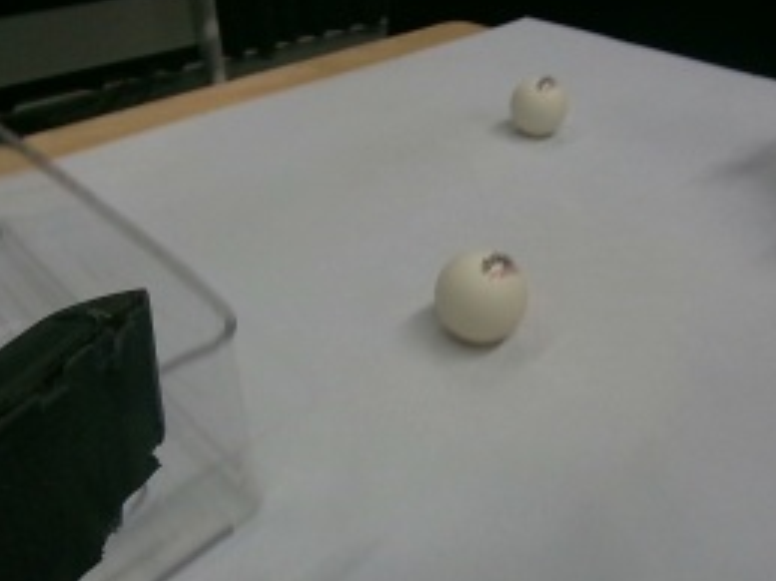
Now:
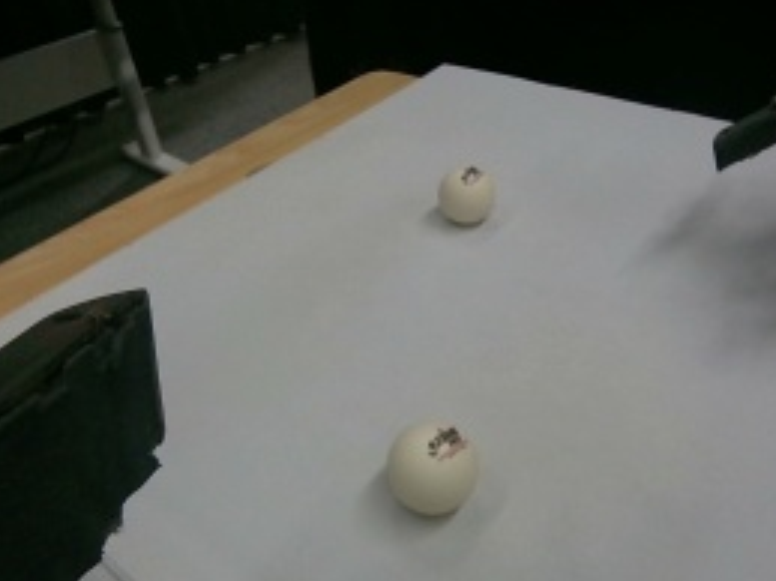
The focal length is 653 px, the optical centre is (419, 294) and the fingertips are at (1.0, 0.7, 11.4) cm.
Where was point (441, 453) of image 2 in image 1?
[493, 271]
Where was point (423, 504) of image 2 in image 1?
[470, 328]
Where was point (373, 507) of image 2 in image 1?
[416, 334]
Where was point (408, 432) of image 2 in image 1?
[462, 254]
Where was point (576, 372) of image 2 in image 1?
[630, 259]
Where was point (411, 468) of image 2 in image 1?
[462, 283]
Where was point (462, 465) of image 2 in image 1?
[512, 289]
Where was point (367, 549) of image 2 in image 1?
[408, 368]
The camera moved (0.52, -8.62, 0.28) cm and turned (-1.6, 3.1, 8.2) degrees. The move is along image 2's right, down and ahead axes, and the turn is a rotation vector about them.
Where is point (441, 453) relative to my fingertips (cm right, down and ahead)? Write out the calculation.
In image 1: (493, 271)
Lens distortion: small
Corrected for the turn = (493, 271) rotated by (1.6, -3.1, -8.2) degrees = (452, 245)
Disparity in y = 245 − 453 = -208 px
Pixels from centre = 245 − 294 = -49 px
Depth = (focal length × move down − pixels from centre × move ahead) / disparity = (653 × (-8.62) − (-49) × 0.28) / (-208) = (-5628.86 − (-13.72)) / (-208) = -5615.14 / (-208) = 27.0 cm
Right of the camera = (x − centre x) × depth / focal length = (441 − 419) × 27.0 / 653 = 0.9 cm
Down from the camera = (y − centre y) × depth / focal length = (453 − 294) × 27.0 / 653 = 6.6 cm
Offset = (right, down, depth) − fingertips = (0.9, 6.6, 27.0) − (1.0, 0.7, 11.4) = (-0.1, 5.9, 15.6) cm
Between the fingers? no
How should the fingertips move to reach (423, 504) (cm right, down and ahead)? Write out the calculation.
In image 1: (470, 328)
Lens distortion: small
Corrected for the turn = (470, 328) rotated by (1.6, -3.1, -8.2) degrees = (438, 305)
Disparity in y = 305 − 504 = -199 px
Pixels from centre = 305 − 294 = 11 px
Depth = (focal length × move down − pixels from centre × move ahead) / disparity = (653 × (-8.62) − 11 × 0.28) / (-199) = (-5628.86 − 3.08) / (-199) = -5631.94 / (-199) = 28.3 cm
Right of the camera = (x − centre x) × depth / focal length = (423 − 419) × 28.3 / 653 = 0.2 cm
Down from the camera = (y − centre y) × depth / focal length = (504 − 294) × 28.3 / 653 = 9.1 cm
Offset = (right, down, depth) − fingertips = (0.2, 9.1, 28.3) − (1.0, 0.7, 11.4) = (-0.8, 8.4, 16.9) cm
Between the fingers? no
